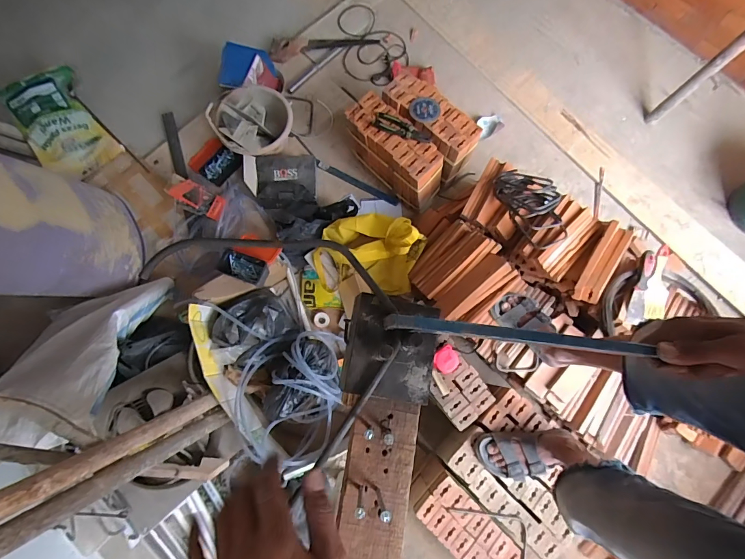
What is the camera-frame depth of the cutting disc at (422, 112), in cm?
124.6
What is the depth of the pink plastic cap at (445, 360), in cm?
104.0
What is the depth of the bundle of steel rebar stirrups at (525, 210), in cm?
110.0
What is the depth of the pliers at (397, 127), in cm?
122.8
